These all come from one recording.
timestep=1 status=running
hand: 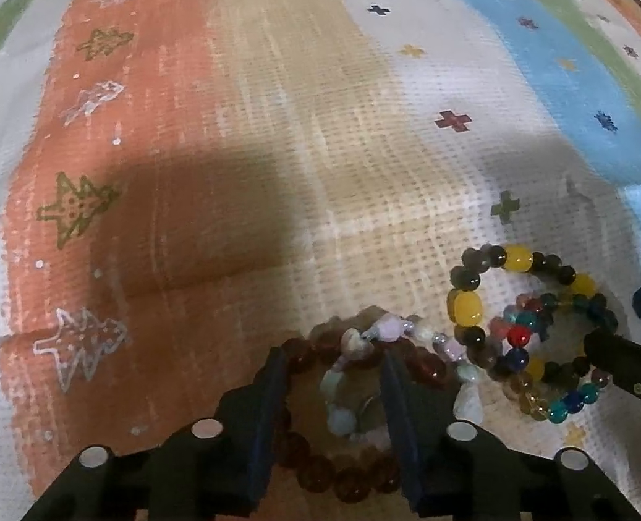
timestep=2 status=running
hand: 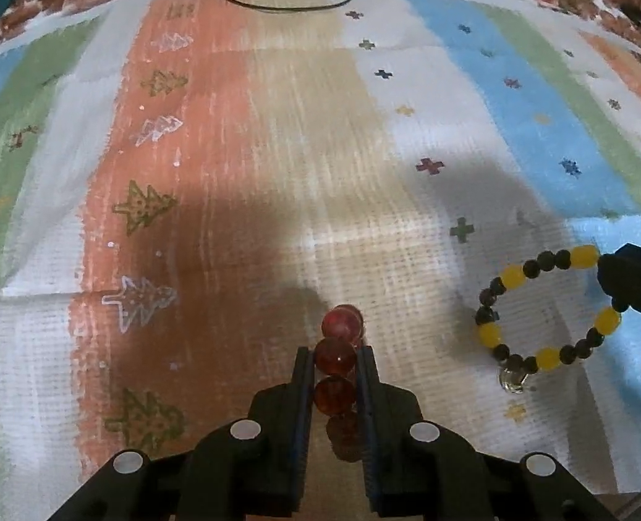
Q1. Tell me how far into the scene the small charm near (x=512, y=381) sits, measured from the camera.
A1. 18.3 cm

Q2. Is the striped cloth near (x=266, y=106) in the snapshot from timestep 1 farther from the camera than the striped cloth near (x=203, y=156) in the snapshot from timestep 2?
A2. No

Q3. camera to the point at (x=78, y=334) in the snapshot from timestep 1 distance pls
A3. 12.6 cm

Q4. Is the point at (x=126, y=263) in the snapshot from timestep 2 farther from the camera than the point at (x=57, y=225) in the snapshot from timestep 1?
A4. Yes

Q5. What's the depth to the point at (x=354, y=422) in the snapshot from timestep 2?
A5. 11.0 cm

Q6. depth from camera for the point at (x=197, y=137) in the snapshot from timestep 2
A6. 24.9 cm

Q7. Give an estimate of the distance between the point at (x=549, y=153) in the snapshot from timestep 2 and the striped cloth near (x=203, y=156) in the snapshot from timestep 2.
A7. 27.5 cm

